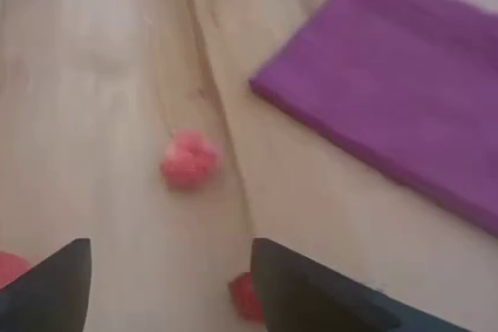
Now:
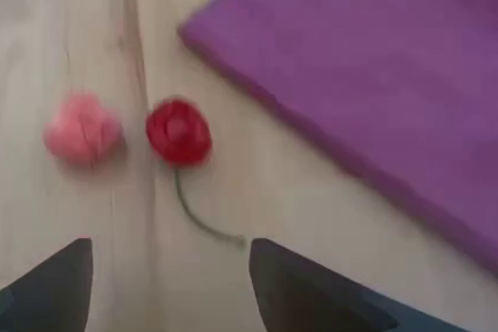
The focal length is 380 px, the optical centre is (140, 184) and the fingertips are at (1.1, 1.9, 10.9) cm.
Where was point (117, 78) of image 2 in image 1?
[205, 119]
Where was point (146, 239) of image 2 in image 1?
[240, 245]
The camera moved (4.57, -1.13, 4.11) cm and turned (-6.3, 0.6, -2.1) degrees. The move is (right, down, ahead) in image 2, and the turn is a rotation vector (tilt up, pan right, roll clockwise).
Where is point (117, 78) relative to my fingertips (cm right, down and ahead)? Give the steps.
In image 1: (205, 119)
Lens distortion: small
Corrected for the turn = (205, 119) rotated by (6.3, -0.6, 2.1) degrees = (206, 78)
Disparity in x = 206 - 117 = 89 px
Pixels from centre = 206 - 140 = 66 px
Depth = (focal length × move right - pixels from centre × move ahead) / disparity = (380 × 4.57 - 66 × 4.11) / 89 = (1736.6 - 271.26) / 89 = 1465.34 / 89 = 16.5 cm
Right of the camera = (x - centre x) × depth / focal length = (117 - 140) × 16.5 / 380 = -1.0 cm
Down from the camera = (y - centre y) × depth / focal length = (78 - 184) × 16.5 / 380 = -4.6 cm
From the fingertips = (right, down, depth) - fingertips = (-1.0, -4.6, 16.5) - (1.1, 1.9, 10.9) = (-2.1, -6.5, 5.6) cm
Is that point where the fingertips would close? no
